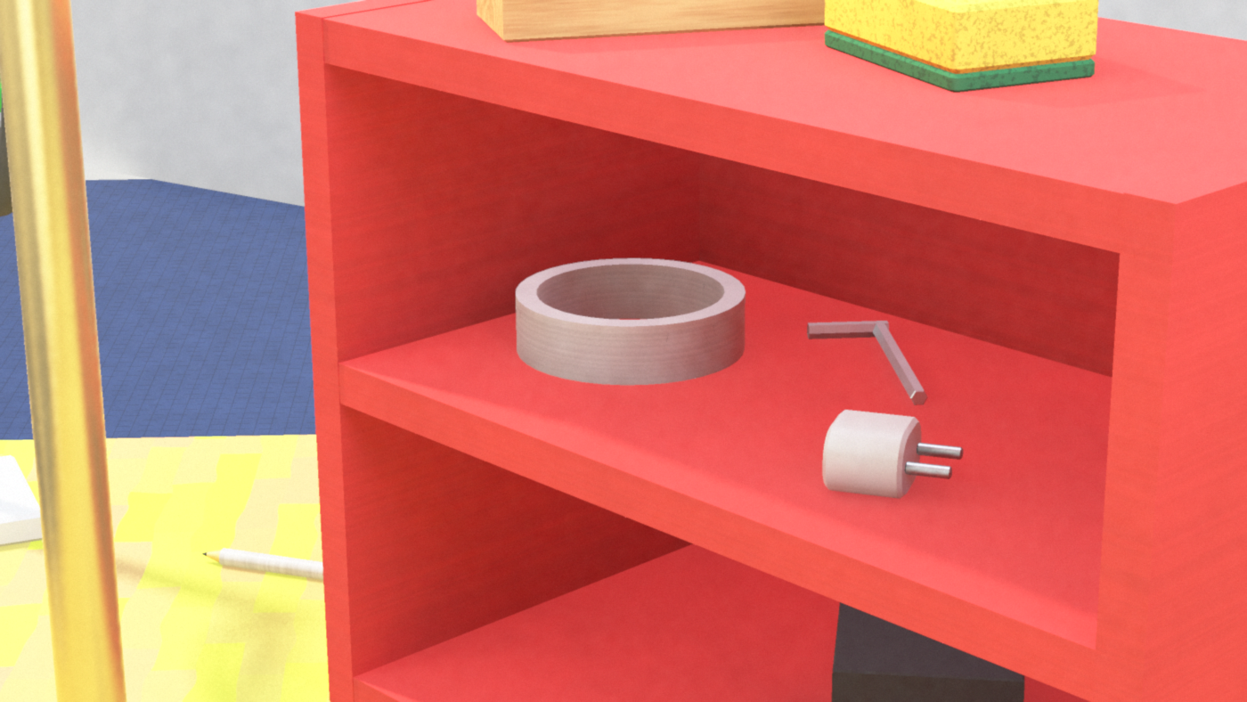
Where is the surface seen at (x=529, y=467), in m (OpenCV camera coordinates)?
(-0.035, 0.043, 0.885)

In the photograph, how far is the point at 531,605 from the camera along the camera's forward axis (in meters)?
1.069

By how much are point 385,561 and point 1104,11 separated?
3448 mm

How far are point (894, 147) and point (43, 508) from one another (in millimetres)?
327

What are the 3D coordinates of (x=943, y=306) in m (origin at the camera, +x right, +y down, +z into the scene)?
(0.132, -0.018, 0.993)

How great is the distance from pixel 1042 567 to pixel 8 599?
553 millimetres

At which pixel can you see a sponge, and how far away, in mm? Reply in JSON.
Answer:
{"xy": [968, 39], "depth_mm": 781}

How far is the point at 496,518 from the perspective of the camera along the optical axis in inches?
41.01

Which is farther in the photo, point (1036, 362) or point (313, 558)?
point (313, 558)

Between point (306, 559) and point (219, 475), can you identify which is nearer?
point (306, 559)

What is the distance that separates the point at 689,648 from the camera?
1.028 meters

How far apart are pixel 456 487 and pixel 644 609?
0.108 metres

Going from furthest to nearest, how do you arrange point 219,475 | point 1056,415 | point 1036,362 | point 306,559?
point 219,475 > point 306,559 > point 1036,362 > point 1056,415

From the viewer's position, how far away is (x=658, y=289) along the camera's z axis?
1.007 m

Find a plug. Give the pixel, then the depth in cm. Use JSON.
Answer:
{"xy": [879, 454], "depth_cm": 81.0}

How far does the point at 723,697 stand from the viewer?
38.79 inches

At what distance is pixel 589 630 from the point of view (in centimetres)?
104.7

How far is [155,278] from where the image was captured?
192.39 inches

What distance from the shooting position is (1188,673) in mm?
715
